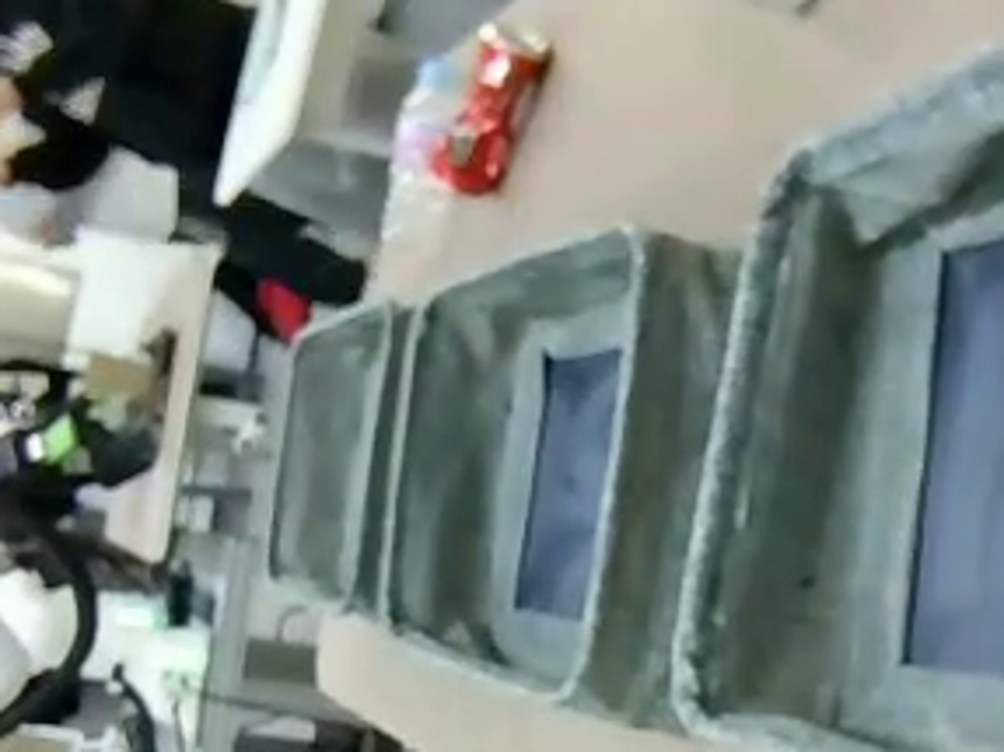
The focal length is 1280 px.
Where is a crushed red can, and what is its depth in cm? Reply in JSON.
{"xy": [470, 155], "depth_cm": 92.7}
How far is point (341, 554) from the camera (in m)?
1.108
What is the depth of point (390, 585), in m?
0.781
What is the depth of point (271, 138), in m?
2.047
